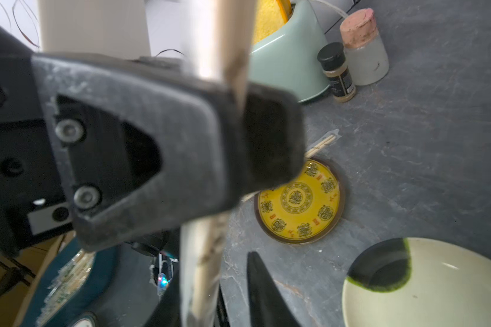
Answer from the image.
> Can you estimate how long the spice jar near [332, 58] is? Tell me briefly.
Somewhere around 11 centimetres.
